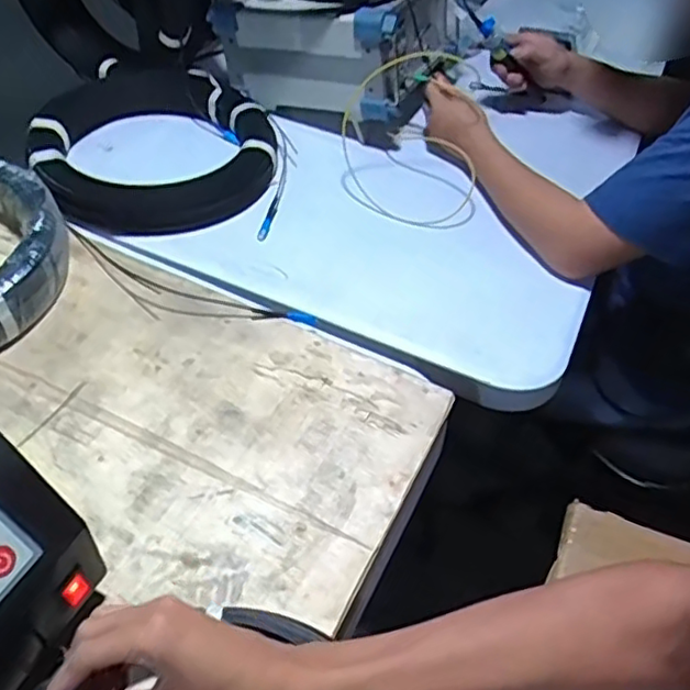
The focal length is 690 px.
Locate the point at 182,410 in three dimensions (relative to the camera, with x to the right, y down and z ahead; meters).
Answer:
(-0.158, 0.064, 0.675)

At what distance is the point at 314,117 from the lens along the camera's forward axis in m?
1.065

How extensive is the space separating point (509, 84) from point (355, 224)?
39.9 cm

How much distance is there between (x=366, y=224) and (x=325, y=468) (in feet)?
1.366

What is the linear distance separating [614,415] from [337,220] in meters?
0.511

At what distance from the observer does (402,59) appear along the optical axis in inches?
39.81

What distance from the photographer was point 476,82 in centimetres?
116.6

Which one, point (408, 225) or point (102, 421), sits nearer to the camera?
point (102, 421)

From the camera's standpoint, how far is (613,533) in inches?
30.33

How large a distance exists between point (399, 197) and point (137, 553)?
60.4cm

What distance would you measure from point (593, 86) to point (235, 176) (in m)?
0.575

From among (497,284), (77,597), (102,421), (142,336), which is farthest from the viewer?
(497,284)

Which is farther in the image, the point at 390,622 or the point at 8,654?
the point at 390,622

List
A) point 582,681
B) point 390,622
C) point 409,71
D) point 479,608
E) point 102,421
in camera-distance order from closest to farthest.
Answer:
1. point 582,681
2. point 479,608
3. point 102,421
4. point 409,71
5. point 390,622

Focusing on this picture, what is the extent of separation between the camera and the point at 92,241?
0.825 m

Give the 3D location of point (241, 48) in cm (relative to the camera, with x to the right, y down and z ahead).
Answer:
(-15.7, -44.8, 104.9)

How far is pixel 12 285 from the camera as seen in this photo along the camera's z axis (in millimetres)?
687

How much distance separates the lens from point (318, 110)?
1053mm

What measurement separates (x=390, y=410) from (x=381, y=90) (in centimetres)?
53.0

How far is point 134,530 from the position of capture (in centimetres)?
58.7

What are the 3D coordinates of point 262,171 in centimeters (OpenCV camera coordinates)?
(-11.4, -23.8, 95.4)

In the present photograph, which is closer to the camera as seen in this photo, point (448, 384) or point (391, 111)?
point (448, 384)

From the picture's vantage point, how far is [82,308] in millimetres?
754
